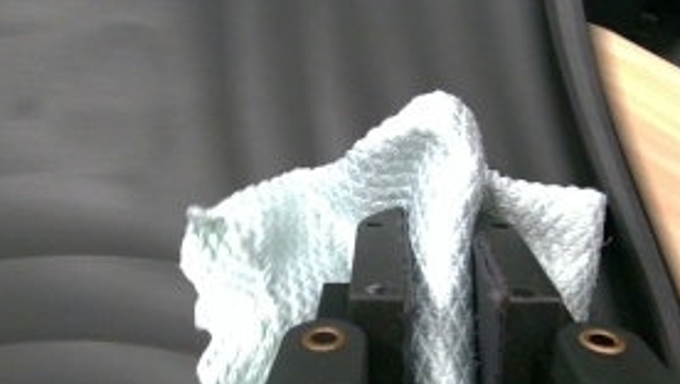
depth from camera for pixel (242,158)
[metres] 0.337 m.
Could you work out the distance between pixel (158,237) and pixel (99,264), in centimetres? 3.3 cm.
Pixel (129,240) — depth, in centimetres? 30.5 cm.
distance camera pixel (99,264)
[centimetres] 29.5 cm.
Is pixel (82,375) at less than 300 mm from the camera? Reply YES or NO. YES.
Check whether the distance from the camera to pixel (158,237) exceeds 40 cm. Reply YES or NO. NO.
